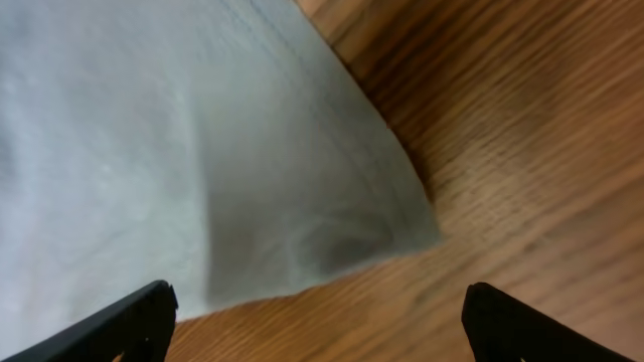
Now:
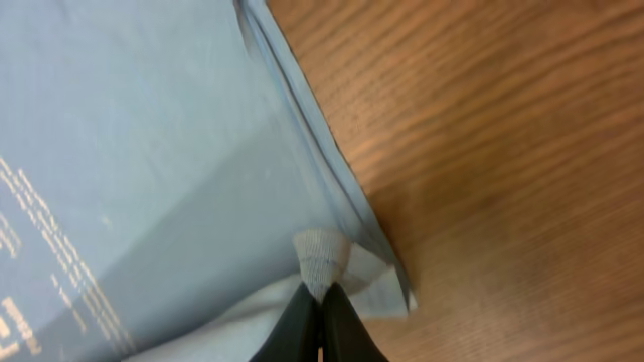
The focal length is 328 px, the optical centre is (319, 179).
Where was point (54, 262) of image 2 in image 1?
out of view
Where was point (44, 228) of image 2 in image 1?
out of view
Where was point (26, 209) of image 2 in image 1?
out of view
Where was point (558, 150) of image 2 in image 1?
out of view
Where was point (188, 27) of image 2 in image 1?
out of view
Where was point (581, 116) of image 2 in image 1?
out of view
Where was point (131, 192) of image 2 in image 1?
out of view
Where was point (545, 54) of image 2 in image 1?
out of view
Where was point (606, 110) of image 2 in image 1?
out of view
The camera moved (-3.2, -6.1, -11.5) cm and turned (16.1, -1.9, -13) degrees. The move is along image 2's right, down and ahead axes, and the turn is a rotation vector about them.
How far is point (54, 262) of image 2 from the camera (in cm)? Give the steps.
Same point in image 1: out of view, so can't triangulate
Depth: about 27.7 cm
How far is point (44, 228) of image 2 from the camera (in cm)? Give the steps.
Same point in image 1: out of view, so can't triangulate
Depth: about 27.4 cm
